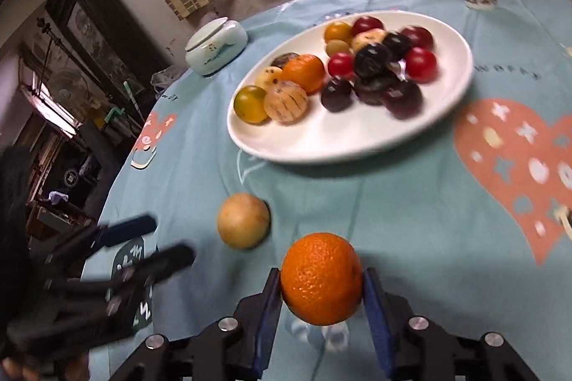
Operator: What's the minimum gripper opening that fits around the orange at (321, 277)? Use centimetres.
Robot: 3.7 cm or so.
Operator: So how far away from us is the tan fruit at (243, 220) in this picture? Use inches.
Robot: Its depth is about 7.2 in.
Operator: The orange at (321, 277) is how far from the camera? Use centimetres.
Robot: I'd say 10.4 cm.
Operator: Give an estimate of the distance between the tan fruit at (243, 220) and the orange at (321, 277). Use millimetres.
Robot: Roughly 102 mm in a straight line.
